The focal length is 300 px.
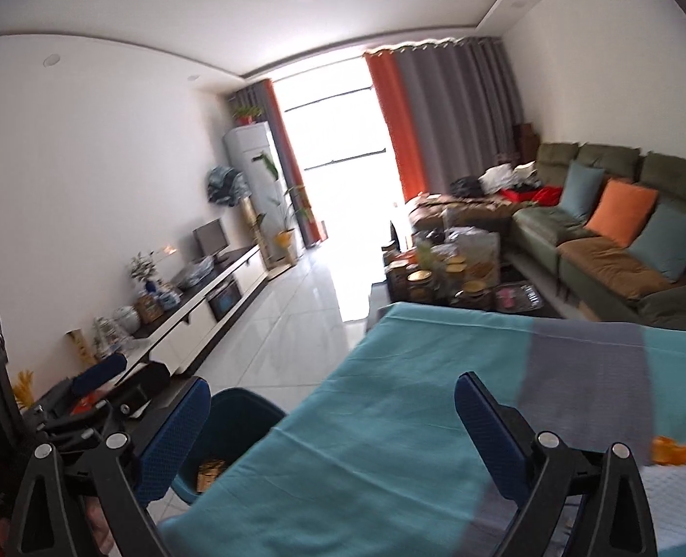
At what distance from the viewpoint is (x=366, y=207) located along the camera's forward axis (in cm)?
449.7

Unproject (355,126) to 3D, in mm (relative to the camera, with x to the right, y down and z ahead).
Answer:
(192, -2232, 4042)

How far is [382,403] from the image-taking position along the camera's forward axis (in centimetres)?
29.8

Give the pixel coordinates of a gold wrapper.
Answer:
(211, 470)

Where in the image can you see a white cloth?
(682, 495)

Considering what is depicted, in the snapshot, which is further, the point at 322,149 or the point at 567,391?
the point at 322,149

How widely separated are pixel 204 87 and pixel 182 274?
2471 mm

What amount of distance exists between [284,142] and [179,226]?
211.2cm

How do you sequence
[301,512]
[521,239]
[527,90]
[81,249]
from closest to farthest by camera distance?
[301,512] < [81,249] < [521,239] < [527,90]

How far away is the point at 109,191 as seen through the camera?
1.714 m

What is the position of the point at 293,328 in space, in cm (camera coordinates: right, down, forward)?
(-38.7, 39.0, 233.2)

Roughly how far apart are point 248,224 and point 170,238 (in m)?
1.431

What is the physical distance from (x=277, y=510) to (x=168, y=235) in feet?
8.908

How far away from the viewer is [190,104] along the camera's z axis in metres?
2.755

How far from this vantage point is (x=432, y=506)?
6.91 inches

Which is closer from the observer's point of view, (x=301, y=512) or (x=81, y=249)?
(x=301, y=512)

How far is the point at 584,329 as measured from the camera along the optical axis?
11.49 inches

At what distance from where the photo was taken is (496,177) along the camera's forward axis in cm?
283.9

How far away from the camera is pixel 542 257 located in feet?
5.565
